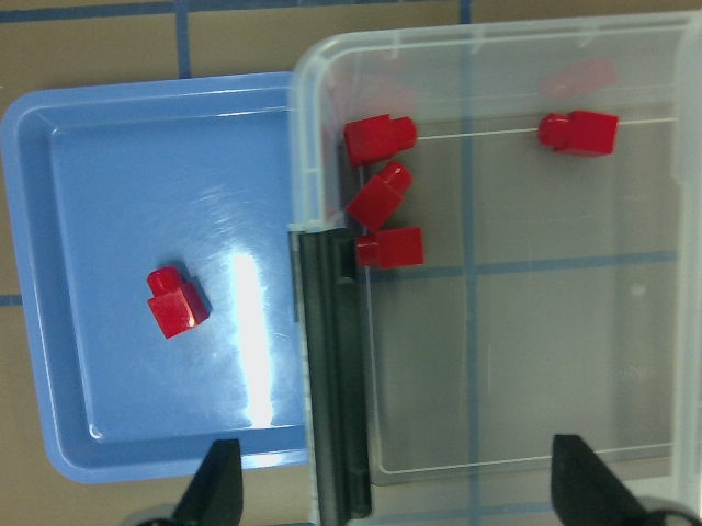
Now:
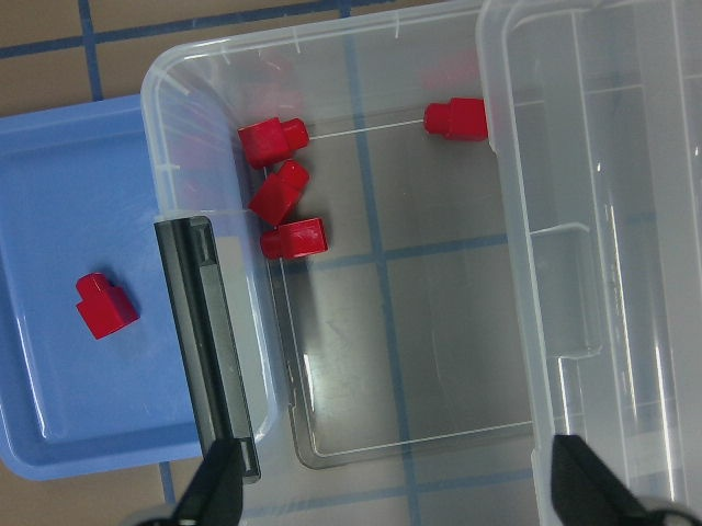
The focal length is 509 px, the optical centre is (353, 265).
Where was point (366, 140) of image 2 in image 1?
[471, 146]
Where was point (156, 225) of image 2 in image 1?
[297, 234]
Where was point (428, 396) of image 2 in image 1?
[505, 419]
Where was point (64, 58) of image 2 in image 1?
[148, 24]
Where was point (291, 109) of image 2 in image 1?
[405, 107]
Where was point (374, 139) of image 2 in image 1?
[480, 145]
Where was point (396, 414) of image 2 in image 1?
[471, 436]
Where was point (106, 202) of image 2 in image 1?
[184, 188]
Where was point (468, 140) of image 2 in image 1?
[578, 156]
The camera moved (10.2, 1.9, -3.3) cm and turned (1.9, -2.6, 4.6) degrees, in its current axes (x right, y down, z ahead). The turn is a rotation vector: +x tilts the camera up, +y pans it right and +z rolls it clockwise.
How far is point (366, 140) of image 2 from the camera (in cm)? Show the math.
Same point in image 1: (471, 146)
Lens distortion: small
Without the rotation = (471, 146) rotated by (-1.9, 2.6, -4.6) degrees = (485, 152)
Parallax in x = 485 - 366 = 119 px
Pixels from centre = 485 - 353 = 132 px
Depth = (focal length * move right - pixels from centre * move ahead) / parallax = (509 * 10.2 - 132 * (-3.3)) / 119 = (5191.8 - (-435.6)) / 119 = 5627.4 / 119 = 47.3 cm
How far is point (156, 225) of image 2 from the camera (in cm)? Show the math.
Same point in image 1: (297, 234)
Lens distortion: small
Without the rotation = (297, 234) rotated by (-1.9, 2.6, -4.6) degrees = (319, 255)
Parallax in x = 319 - 156 = 163 px
Pixels from centre = 319 - 353 = -34 px
Depth = (focal length * move right - pixels from centre * move ahead) / parallax = (509 * 10.2 - (-34) * (-3.3)) / 163 = (5191.8 - 112.2) / 163 = 5079.6 / 163 = 31.2 cm
